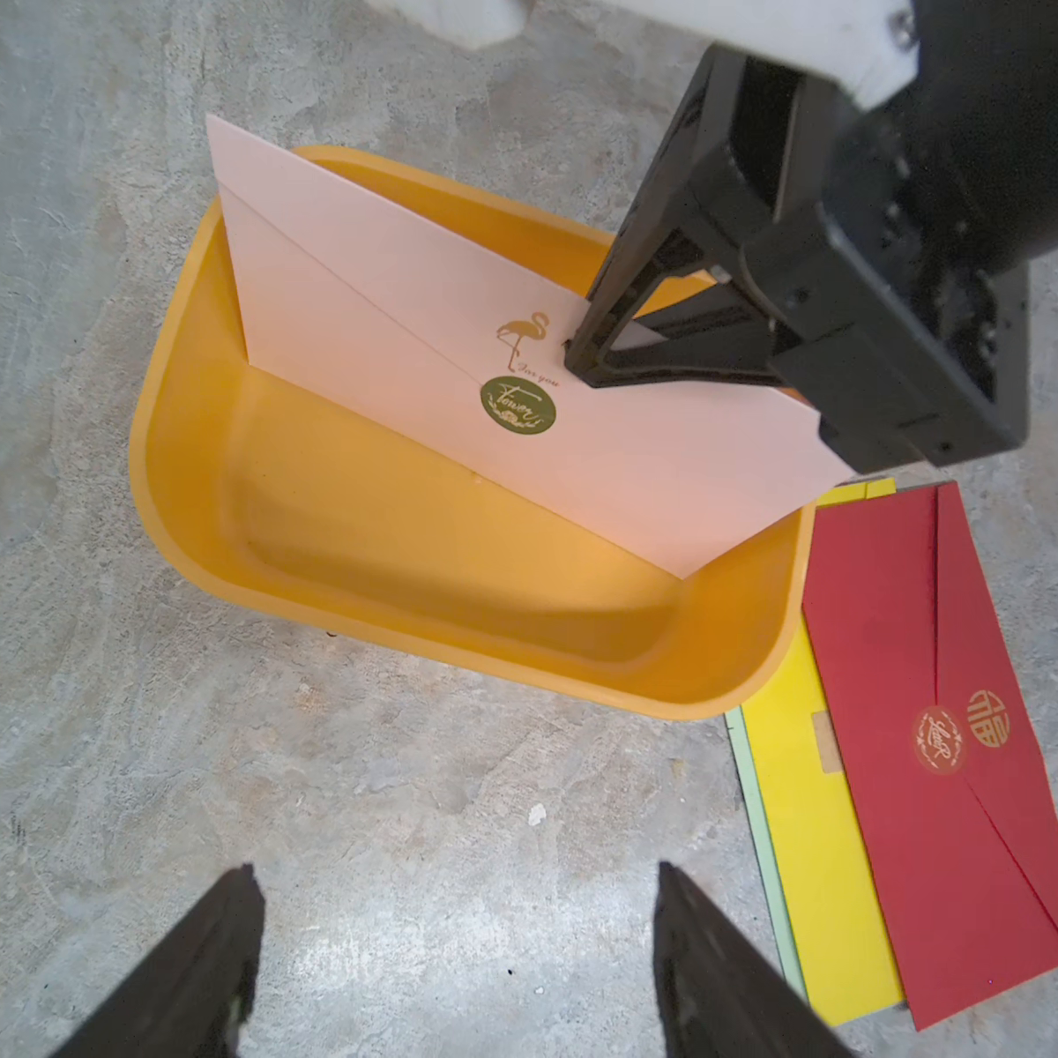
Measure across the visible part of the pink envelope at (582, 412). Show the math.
Physical size ≈ 22.2 cm
Edge pixels: (227, 238), (788, 513)
Size in pixels = sqrt((788 - 227)^2 + (513 - 238)^2) = 625 px
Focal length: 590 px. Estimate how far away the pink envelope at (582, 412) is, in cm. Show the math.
Distance = focal length * physical size / size in pixels = 590 * 22.2 / 625 = 21.0 cm
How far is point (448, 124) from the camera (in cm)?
29.4
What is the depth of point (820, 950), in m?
0.265
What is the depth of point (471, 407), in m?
0.235
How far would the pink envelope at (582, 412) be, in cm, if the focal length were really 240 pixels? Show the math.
Distance = focal length * physical size / size in pixels = 240 * 22.2 / 625 = 8.5 cm
